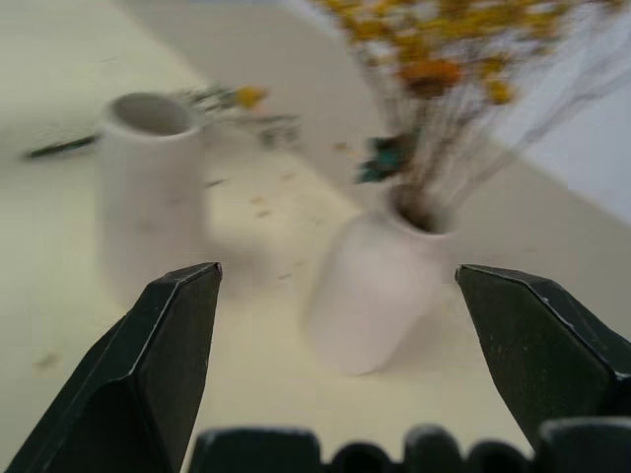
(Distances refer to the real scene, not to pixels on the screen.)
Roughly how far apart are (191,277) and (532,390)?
0.236ft

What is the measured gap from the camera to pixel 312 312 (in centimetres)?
30.1

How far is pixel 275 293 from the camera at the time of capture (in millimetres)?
339

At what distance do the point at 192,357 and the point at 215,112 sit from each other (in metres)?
0.478

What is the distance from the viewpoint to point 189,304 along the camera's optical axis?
79mm

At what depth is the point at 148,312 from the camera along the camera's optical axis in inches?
2.69

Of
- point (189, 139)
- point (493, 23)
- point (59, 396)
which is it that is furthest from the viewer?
point (189, 139)

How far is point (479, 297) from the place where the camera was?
3.74 inches

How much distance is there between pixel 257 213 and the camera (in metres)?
0.400

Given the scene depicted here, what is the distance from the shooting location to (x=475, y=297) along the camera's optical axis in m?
0.097

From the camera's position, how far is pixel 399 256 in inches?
9.18

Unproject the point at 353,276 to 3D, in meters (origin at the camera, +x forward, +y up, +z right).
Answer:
(0.247, -0.026, 0.027)

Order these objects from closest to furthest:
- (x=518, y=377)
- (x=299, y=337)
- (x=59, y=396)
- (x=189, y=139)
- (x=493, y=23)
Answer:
(x=59, y=396)
(x=518, y=377)
(x=493, y=23)
(x=189, y=139)
(x=299, y=337)

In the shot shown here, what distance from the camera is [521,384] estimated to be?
7.8 centimetres

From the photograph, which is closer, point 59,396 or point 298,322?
point 59,396

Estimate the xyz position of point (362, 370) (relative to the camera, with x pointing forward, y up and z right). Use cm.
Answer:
(29.8, -10.3, 4.0)

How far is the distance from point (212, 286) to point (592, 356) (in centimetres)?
7.8

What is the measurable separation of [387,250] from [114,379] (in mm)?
194

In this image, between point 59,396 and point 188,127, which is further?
point 188,127

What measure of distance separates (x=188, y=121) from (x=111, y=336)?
0.643 feet

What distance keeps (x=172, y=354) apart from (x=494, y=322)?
0.069 metres

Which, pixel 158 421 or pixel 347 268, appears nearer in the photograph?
pixel 158 421

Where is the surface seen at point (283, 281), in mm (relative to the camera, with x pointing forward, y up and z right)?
(349, -41, -24)
